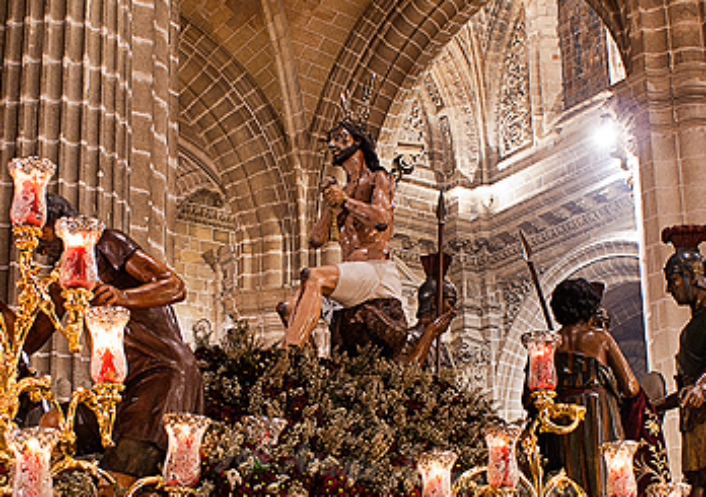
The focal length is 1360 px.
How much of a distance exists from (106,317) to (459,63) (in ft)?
62.7

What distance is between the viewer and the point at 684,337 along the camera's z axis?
745 centimetres

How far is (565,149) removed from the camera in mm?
20815

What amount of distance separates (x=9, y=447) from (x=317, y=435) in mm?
2373

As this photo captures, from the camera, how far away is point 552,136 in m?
21.2

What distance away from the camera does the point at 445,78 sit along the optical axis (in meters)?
22.7

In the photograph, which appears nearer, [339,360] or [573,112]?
[339,360]

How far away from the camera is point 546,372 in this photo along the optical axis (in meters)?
5.39

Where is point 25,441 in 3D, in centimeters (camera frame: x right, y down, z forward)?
(-90, 53, 372)

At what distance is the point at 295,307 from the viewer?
7.26m

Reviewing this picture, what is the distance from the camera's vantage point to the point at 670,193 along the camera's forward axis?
11569mm

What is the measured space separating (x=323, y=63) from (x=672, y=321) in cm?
736

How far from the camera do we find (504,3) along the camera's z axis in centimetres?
2246

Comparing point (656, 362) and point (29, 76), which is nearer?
point (29, 76)

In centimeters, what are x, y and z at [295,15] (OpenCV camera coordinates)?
(-71, -287, 1685)

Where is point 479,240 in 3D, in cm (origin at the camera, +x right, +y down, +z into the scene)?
(200, -13, 2152)

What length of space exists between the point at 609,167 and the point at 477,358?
11.2 feet

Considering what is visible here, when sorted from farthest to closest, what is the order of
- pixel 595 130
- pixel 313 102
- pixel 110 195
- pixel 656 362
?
1. pixel 595 130
2. pixel 313 102
3. pixel 656 362
4. pixel 110 195

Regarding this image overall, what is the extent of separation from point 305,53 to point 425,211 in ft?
17.1

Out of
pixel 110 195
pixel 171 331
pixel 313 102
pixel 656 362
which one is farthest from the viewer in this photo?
pixel 313 102

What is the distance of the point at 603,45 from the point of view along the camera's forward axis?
2143cm

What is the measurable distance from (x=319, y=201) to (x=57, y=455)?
12027mm

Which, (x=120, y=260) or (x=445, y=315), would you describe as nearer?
(x=120, y=260)
